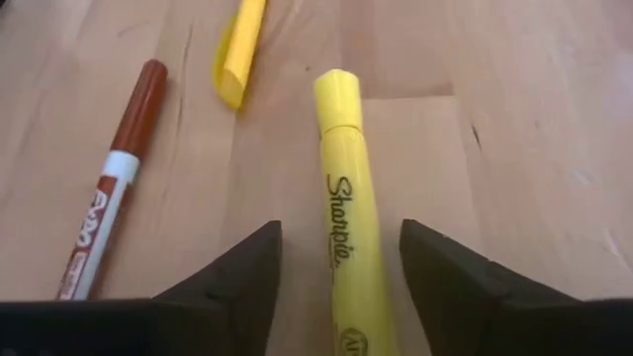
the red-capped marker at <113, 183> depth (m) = 0.119
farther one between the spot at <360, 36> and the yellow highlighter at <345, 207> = spot at <360, 36>
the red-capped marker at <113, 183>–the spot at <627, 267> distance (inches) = 7.0
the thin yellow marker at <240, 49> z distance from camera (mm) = 138
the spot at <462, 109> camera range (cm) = 12.9
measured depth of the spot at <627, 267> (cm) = 10.1
